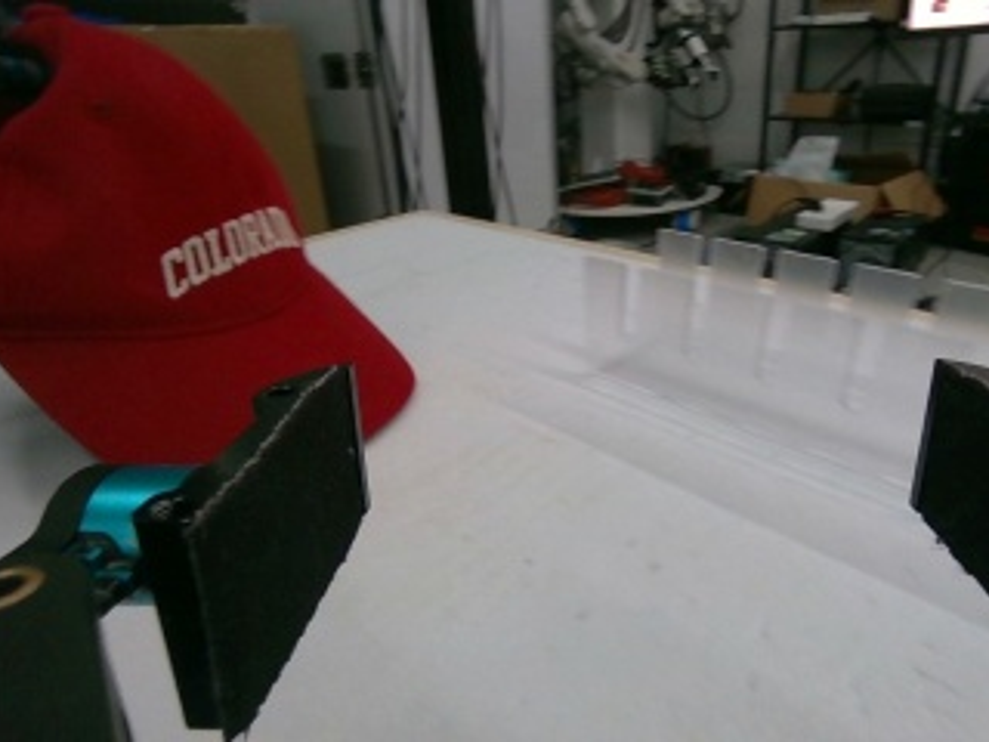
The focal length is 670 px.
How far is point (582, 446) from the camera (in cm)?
30.4
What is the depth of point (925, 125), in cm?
279.6
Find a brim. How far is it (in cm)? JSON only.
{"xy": [146, 397], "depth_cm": 28.2}
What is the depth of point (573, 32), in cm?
292.6
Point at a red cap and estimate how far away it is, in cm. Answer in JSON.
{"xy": [112, 261], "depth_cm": 27.2}
